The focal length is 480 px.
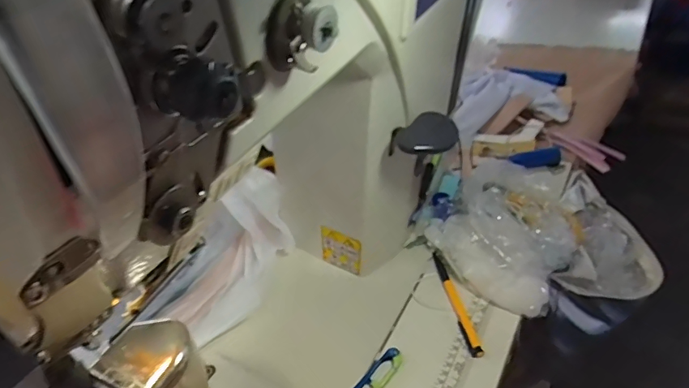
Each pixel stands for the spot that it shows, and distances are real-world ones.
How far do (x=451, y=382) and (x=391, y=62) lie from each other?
11.73 inches

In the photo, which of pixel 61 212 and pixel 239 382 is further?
pixel 239 382

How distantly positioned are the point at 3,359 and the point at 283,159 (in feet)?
1.16

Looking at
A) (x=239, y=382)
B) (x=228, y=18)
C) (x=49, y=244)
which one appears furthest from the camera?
(x=239, y=382)

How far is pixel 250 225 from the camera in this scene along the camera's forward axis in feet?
1.85

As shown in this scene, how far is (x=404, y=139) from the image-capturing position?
0.41 metres

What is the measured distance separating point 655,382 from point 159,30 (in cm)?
189.1

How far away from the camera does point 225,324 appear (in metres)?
0.50

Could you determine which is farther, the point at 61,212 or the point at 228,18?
the point at 228,18

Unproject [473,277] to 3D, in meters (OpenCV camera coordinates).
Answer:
(0.141, 0.090, 0.522)

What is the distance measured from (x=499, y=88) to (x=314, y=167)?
437 mm

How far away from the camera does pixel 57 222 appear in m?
0.17

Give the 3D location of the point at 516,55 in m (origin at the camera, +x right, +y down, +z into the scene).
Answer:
(0.413, -0.331, 1.150)

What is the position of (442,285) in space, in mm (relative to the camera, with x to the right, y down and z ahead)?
(109, 102, 535)

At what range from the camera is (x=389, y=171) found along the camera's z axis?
1.547ft

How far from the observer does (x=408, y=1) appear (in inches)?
12.90

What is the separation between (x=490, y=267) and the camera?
51.8 cm

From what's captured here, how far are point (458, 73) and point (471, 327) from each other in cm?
27.2

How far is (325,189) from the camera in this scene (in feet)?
1.60

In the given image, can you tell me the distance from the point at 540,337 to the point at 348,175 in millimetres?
342

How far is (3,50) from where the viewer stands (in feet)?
0.44

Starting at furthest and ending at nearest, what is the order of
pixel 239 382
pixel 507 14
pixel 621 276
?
pixel 507 14 → pixel 621 276 → pixel 239 382

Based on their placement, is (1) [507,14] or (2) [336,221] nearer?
(2) [336,221]
